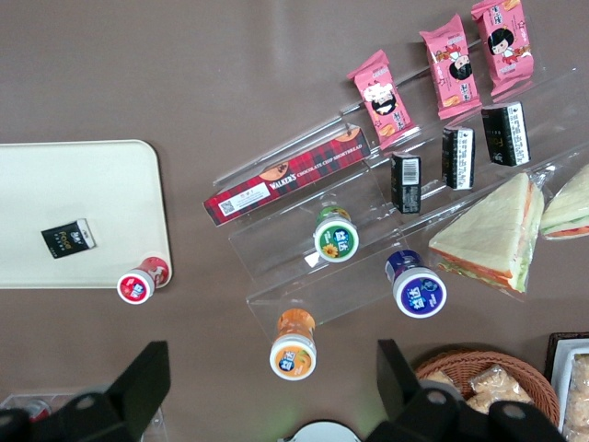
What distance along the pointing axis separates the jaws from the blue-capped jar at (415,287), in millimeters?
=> 228 mm
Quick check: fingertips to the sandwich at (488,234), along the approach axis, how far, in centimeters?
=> 23.8 cm
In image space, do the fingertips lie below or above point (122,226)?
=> Below
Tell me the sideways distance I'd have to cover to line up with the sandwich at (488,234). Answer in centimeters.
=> 21.8 cm right
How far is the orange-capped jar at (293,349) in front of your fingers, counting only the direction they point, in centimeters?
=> 24.6 cm
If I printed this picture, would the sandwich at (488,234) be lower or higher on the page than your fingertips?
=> Higher
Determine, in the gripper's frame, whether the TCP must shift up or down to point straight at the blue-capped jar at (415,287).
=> Down
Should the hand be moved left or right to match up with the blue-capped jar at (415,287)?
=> Right
